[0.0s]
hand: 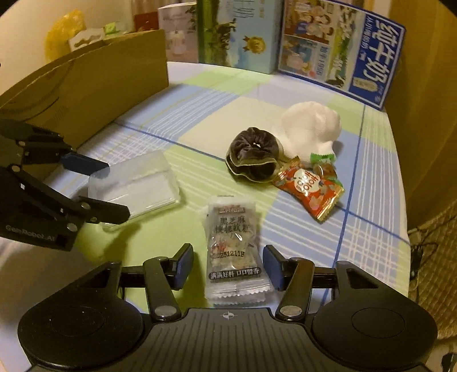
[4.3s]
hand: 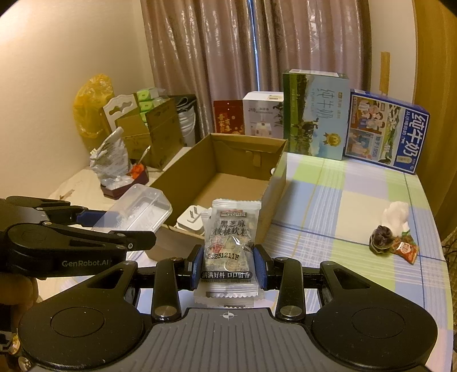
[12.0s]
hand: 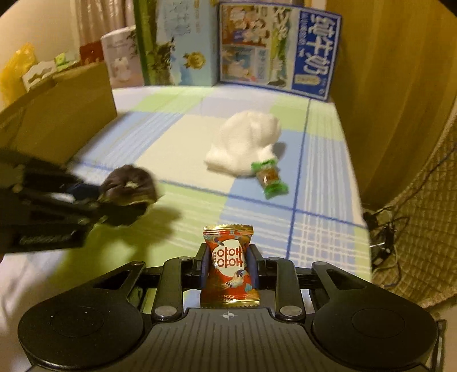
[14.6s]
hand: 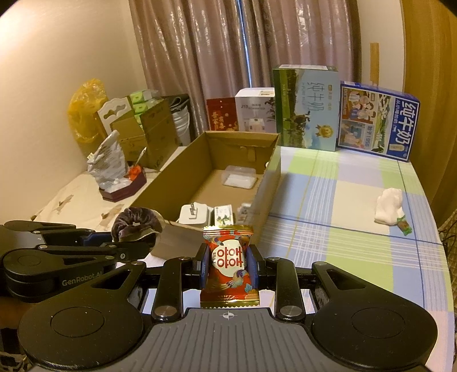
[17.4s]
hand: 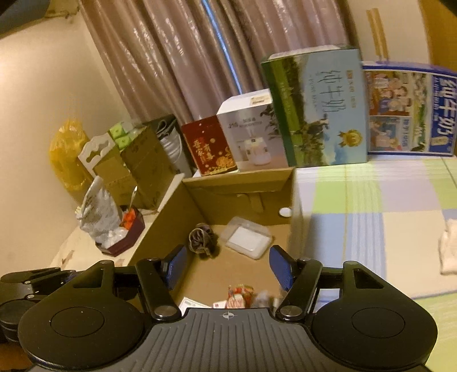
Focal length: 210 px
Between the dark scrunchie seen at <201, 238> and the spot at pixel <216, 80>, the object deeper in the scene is the spot at pixel <216, 80>.
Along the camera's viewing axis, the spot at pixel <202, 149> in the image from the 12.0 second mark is 302 mm out.
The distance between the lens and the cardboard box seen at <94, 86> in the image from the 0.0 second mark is 242 mm.
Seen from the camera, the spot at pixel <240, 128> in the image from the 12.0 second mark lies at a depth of 256 mm.
